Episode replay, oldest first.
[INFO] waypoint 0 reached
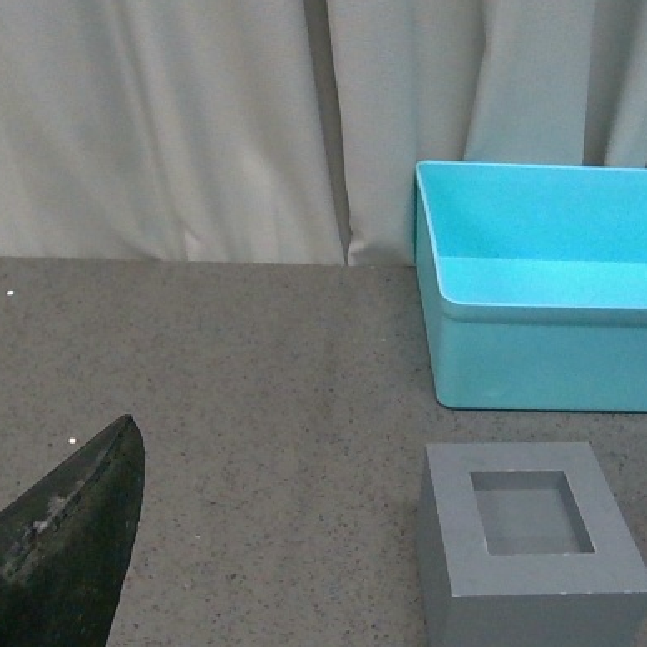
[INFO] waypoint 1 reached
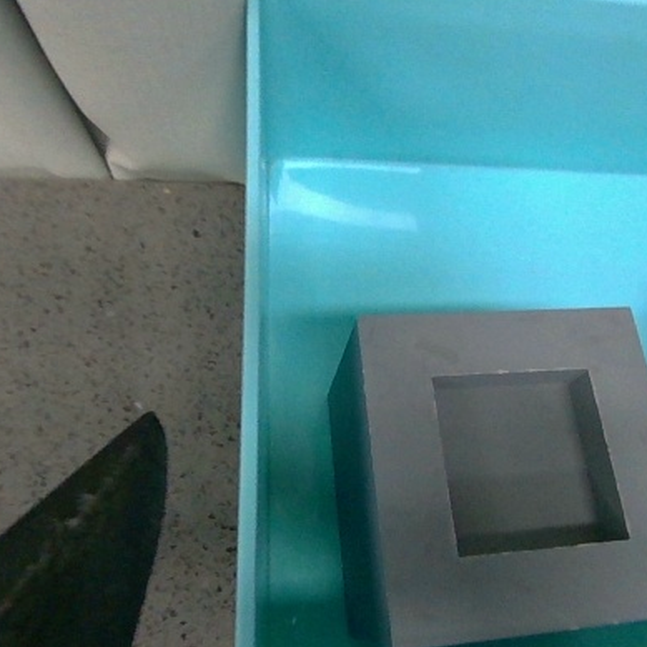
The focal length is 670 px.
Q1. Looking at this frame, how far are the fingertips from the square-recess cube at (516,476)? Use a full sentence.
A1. From the fingertips, the distance to the square-recess cube at (516,476) comes to 99mm.

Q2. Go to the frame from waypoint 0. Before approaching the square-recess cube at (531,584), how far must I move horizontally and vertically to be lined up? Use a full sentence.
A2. To aim the arm at the square-recess cube at (531,584), jog it 68mm to the right and 176mm down.

